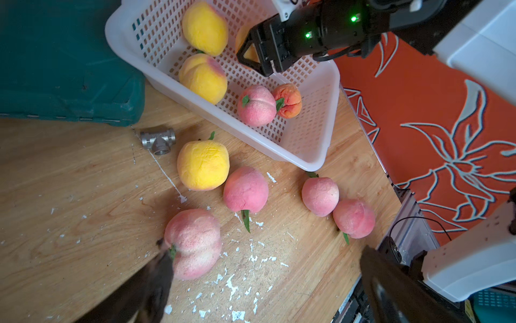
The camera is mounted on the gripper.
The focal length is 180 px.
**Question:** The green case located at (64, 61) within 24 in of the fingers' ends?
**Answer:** Yes.

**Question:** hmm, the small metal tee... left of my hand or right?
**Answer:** Pretty sure it's left.

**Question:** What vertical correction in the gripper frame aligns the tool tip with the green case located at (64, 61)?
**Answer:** Move 3.3 in up.

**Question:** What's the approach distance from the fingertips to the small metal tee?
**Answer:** About 7.4 in.

